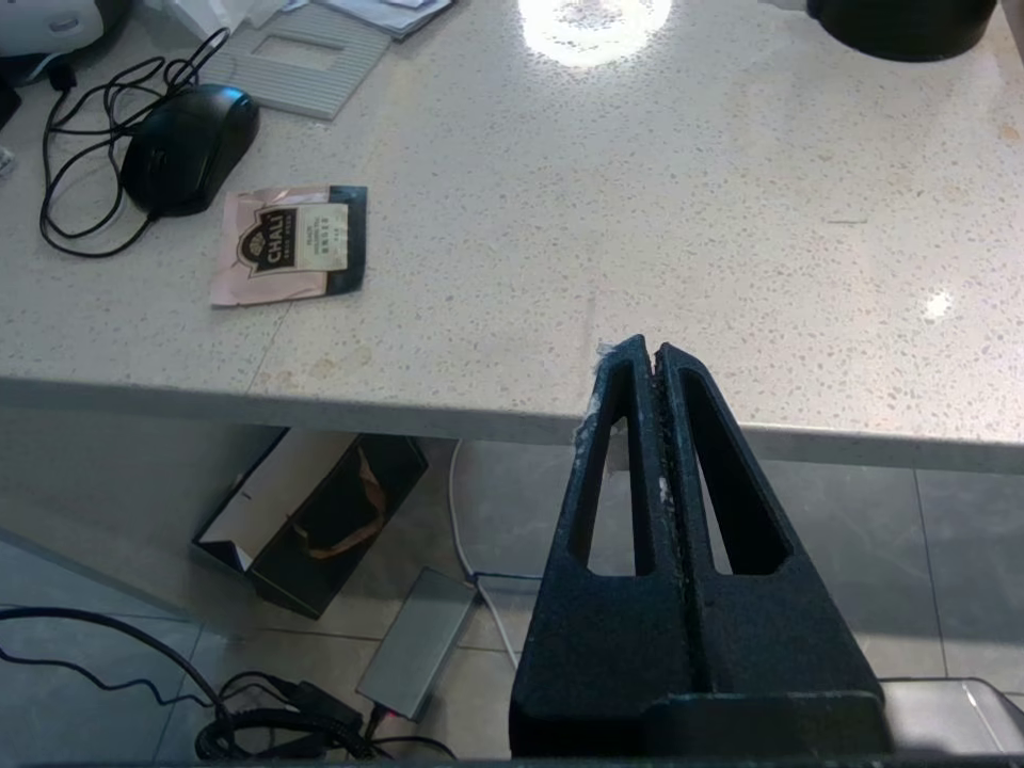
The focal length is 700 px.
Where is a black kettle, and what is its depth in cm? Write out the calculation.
Location: (907, 30)
Edge pixels: (827, 30), (985, 30)
Span in the image = 985 - 827 = 158 px
True span ~ 11.8 cm
Distance from the camera = focal length * true span / span in the image = 700 * 11.8 / 158 = 52.3 cm
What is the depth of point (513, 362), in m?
0.405
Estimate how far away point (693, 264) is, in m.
0.441
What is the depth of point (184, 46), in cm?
54.7
